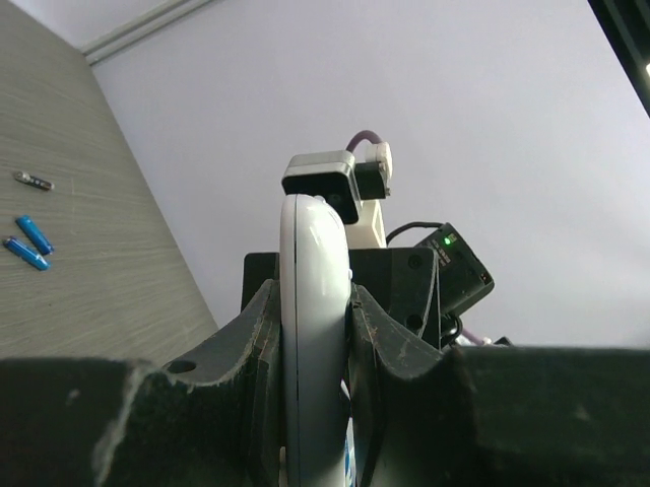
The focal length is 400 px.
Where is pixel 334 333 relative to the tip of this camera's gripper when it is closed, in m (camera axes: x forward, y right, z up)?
(-0.045, 0.006, -0.005)

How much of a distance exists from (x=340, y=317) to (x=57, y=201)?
0.482 metres

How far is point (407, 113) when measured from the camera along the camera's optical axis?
0.761 m

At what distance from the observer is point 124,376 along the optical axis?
3.4cm

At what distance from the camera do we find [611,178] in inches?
29.54

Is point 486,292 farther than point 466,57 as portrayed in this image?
No

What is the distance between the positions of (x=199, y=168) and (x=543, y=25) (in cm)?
71.5

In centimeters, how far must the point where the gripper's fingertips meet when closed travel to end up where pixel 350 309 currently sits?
3.2

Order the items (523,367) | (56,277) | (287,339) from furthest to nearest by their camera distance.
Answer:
(56,277), (287,339), (523,367)

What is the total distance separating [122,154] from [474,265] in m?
0.646

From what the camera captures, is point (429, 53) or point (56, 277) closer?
point (56, 277)

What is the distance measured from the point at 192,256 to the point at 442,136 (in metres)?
0.531

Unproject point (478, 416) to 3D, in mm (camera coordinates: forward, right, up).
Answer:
(32, 12, -14)

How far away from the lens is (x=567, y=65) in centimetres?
75.2

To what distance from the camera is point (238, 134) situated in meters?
0.766

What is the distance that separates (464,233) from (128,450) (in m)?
0.779

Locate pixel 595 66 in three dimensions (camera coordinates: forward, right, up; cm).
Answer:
(75.1, 51.4, 34.2)

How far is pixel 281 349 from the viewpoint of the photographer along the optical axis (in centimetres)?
10.1

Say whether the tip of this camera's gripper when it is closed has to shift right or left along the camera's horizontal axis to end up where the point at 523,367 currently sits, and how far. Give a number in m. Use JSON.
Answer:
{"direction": "right", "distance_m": 0.020}

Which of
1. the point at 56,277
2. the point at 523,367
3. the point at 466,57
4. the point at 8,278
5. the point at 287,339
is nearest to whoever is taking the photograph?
the point at 523,367

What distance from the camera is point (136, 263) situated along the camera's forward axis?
56.7 centimetres

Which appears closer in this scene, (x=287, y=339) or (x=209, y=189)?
(x=287, y=339)

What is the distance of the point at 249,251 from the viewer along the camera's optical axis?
2.516 ft

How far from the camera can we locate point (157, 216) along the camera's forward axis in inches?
28.31

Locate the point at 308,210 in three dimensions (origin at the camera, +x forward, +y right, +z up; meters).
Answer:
(0.106, -0.005, 0.009)

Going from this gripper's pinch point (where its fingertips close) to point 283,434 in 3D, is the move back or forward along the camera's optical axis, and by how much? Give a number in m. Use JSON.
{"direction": "back", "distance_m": 0.048}

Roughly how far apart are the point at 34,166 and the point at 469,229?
684 mm
